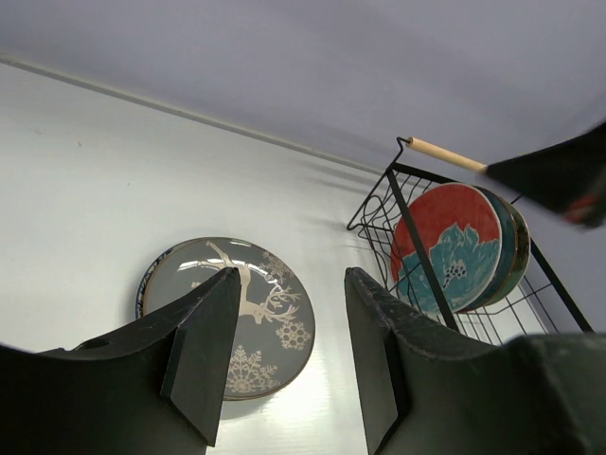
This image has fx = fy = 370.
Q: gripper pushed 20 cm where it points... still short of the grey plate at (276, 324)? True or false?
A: false
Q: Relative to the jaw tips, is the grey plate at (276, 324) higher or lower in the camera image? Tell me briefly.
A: The grey plate at (276, 324) is lower in the camera image.
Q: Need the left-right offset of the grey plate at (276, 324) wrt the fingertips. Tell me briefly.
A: Approximately 3.0 cm to the left.
